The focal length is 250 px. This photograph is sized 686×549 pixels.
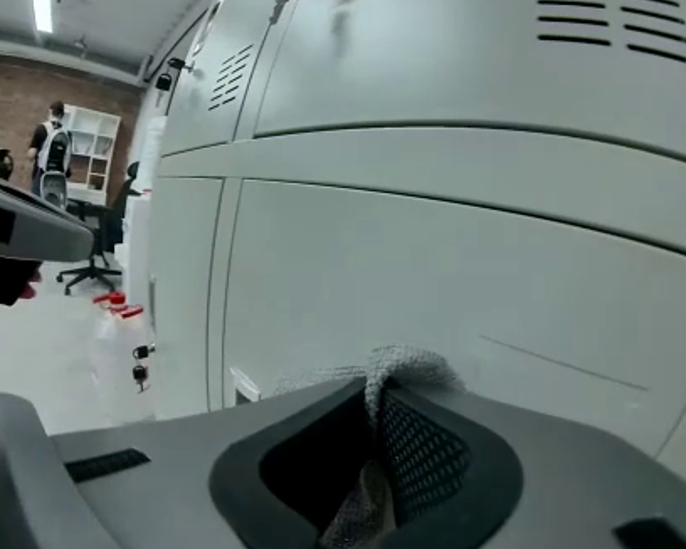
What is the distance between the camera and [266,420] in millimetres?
74

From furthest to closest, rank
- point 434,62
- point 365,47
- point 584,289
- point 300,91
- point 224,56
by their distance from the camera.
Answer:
point 224,56, point 300,91, point 365,47, point 434,62, point 584,289

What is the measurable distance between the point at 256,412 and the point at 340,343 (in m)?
0.056

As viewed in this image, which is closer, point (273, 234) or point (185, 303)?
point (273, 234)

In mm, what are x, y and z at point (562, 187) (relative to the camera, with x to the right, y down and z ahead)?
(73, -28, 63)

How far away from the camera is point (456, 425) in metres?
0.064

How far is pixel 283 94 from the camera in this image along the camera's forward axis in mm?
148

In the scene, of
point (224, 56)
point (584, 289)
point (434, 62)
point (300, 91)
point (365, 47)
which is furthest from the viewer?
point (224, 56)

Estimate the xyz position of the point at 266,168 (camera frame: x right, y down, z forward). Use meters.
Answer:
(-0.052, -0.069, 0.158)

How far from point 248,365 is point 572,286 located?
199 mm

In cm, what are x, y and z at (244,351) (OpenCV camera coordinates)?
(-7.3, 5.8, 18.5)

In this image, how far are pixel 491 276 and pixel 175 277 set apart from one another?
31.6cm

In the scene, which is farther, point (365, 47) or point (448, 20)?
point (365, 47)

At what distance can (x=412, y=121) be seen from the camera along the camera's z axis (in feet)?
0.313

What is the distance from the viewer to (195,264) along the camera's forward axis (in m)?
0.235

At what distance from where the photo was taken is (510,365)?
78 millimetres

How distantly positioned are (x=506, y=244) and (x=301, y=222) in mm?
103

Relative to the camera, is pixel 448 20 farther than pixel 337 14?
No

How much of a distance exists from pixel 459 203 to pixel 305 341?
0.351 feet

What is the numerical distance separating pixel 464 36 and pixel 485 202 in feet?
0.259

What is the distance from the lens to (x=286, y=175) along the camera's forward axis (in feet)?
0.478

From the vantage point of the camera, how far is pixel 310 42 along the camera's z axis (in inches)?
5.23

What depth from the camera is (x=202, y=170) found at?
0.742ft
